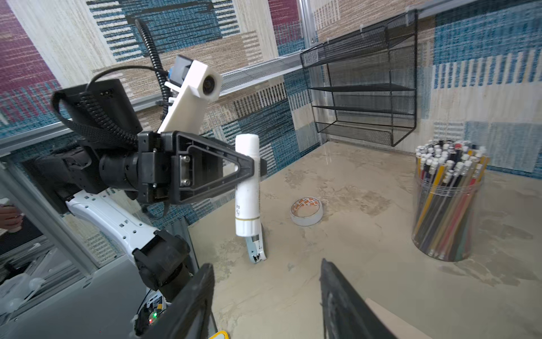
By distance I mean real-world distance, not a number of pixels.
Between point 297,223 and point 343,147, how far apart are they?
17.72 inches

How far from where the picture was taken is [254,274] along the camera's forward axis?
42.9cm

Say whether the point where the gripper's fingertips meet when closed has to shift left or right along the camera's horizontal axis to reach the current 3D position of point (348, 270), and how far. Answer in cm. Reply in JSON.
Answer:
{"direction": "right", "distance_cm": 15.8}

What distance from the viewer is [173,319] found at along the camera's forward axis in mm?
61

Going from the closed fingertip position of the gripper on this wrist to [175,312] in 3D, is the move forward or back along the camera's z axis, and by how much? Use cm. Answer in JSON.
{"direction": "back", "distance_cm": 3.0}

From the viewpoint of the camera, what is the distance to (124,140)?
0.695ft

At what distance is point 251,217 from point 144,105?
0.569 meters

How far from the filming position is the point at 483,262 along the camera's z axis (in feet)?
1.050

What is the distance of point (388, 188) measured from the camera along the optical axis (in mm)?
529

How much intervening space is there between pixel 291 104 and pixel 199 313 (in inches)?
33.41

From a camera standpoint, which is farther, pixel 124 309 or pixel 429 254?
pixel 124 309

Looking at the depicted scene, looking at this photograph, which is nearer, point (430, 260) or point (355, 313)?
point (355, 313)

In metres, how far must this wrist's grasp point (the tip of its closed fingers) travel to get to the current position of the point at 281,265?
0.368

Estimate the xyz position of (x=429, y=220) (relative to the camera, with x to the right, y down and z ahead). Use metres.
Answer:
(0.277, 0.086, 0.327)

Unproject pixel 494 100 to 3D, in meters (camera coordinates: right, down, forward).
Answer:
(0.543, -0.148, 0.456)

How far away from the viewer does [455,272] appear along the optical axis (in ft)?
1.048

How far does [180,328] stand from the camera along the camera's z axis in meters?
0.060

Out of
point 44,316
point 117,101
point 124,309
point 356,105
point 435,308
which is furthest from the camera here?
point 356,105

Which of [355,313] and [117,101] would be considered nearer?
[355,313]

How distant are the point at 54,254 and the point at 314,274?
1.012 metres

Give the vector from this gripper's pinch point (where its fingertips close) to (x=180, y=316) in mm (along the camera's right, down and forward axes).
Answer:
(-28, -4, -31)

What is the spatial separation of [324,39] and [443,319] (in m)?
0.836

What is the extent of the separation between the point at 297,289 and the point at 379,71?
655 mm

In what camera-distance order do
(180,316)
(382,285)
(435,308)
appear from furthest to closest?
(382,285), (435,308), (180,316)

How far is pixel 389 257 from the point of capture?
1.219 feet

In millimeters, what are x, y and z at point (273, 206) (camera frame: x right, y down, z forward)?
(18, 118, 620)

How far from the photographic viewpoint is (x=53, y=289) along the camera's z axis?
579 millimetres
